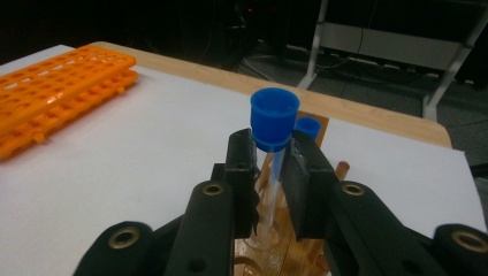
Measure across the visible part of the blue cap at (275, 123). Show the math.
True size ~ 2.0 cm
Opposite edges: (275, 87), (275, 151)
Apparent size = 151 - 87 = 64 px
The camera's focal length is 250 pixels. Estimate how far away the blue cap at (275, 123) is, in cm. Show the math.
Depth = focal length * true size / apparent size = 250 * 2.0 / 64 = 7.8 cm
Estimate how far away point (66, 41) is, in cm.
118.1
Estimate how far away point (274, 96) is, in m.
0.08
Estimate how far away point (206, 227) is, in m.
0.06
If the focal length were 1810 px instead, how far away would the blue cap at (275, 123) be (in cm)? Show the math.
Depth = focal length * true size / apparent size = 1810 * 2.0 / 64 = 56.6 cm
